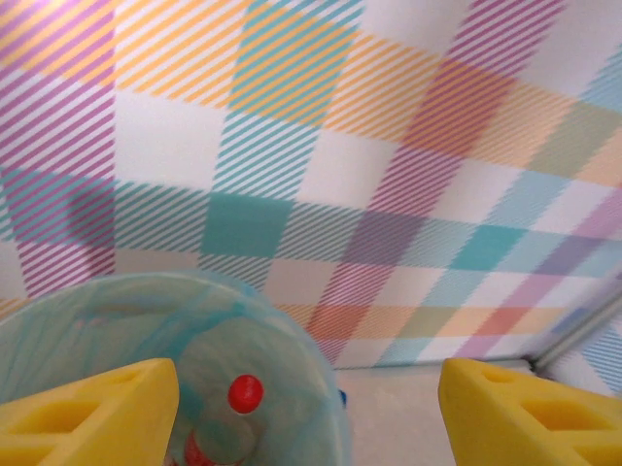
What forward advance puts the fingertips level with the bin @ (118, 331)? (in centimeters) 21.2 cm.
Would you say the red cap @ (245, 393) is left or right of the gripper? Left.
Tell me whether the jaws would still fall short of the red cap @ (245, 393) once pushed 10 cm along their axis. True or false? True.
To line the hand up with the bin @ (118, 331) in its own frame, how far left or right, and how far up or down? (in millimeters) Left by 176 mm and down by 166 mm.
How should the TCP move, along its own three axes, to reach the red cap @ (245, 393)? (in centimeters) Left by 5.3 cm, down by 20.0 cm and forward by 17.0 cm.
